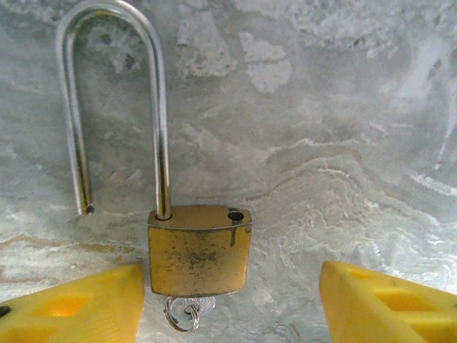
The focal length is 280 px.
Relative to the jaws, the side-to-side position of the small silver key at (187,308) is 1.6 cm left.
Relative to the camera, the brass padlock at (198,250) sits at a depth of 7.9 cm.
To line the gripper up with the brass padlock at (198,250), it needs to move 1.0 cm left.
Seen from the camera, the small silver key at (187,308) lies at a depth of 10.1 cm.
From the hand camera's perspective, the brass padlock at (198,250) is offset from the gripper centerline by 1.8 cm up.
